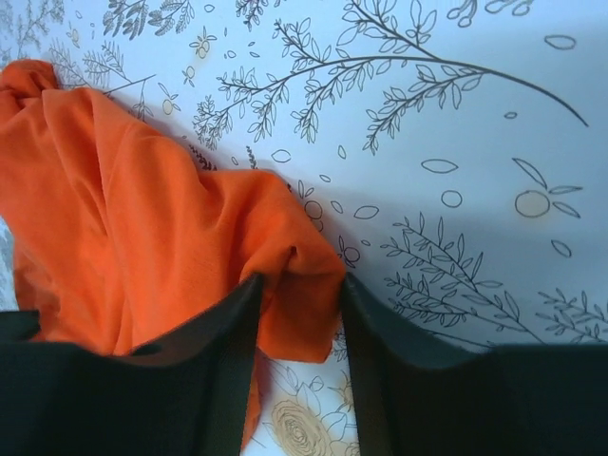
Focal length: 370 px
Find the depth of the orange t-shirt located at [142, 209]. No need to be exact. I'd say 172 mm.
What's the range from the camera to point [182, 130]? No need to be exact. The camera is 196 mm from point [182, 130].
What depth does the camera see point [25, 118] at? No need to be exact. About 241 mm from the camera.
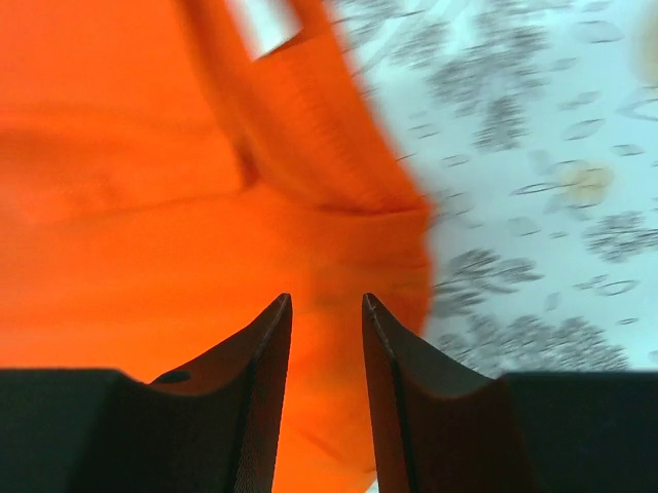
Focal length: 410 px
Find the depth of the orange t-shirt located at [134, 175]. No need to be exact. I'd say 180 mm.
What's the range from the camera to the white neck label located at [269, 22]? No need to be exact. The camera is 145 mm from the white neck label located at [269, 22].
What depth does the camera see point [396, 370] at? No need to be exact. About 80 mm from the camera.
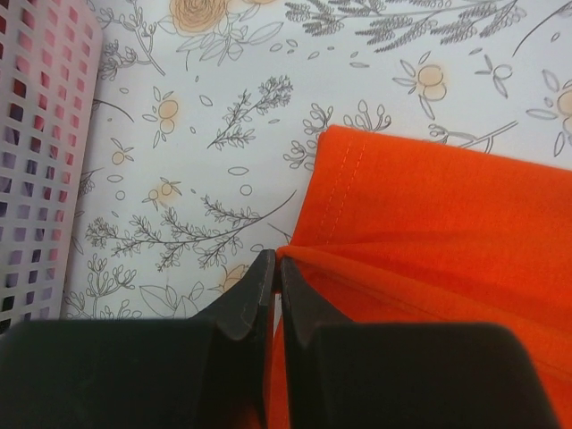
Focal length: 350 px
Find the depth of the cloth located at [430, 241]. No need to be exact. I'd say 151 mm.
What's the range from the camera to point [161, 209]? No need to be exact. The camera is 194 mm from point [161, 209].
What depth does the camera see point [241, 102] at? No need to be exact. About 186 mm from the camera.
